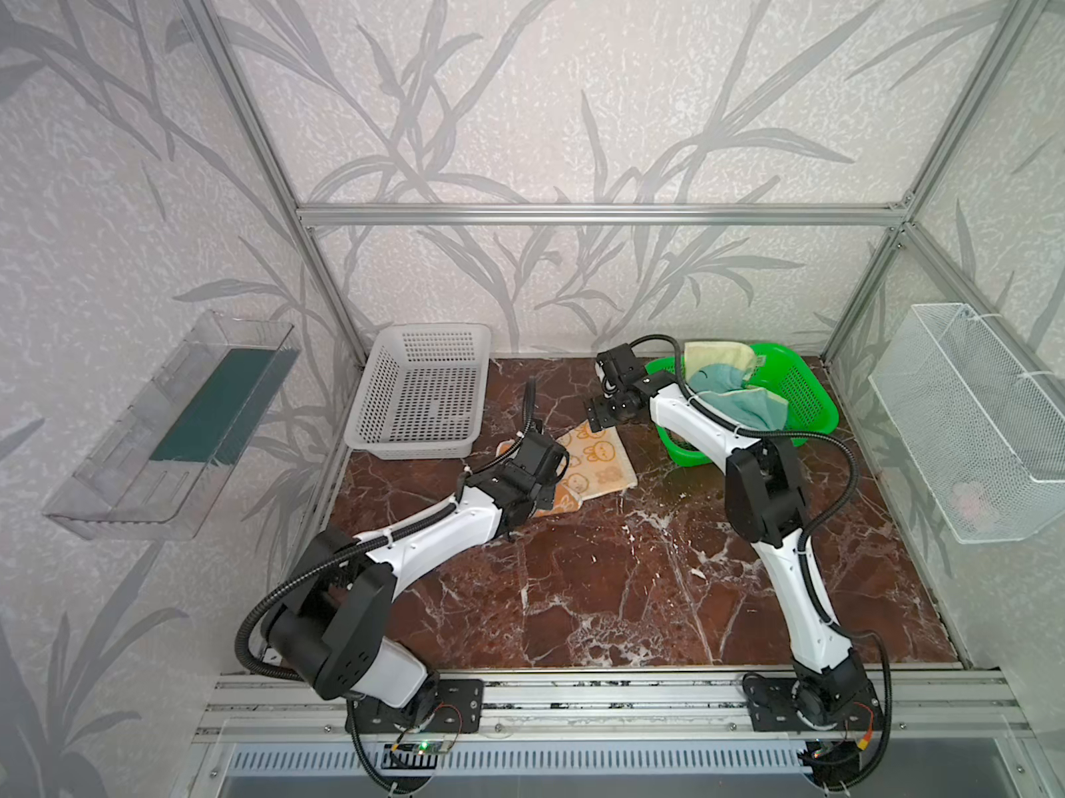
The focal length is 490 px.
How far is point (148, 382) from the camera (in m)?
0.658
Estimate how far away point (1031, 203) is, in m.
0.736
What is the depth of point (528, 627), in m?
0.832
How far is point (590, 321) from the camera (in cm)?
121.0
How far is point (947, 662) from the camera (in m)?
0.806
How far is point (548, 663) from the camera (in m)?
0.796
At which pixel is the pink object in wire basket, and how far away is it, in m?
(970, 502), 0.769 m
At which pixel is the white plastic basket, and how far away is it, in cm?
(423, 396), 115.6 cm
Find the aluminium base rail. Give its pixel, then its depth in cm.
(963, 725), 73.6 cm
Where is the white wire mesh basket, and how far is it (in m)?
(975, 463), 0.803 m
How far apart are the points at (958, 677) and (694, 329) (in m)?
0.839
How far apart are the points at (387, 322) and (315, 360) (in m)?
0.192
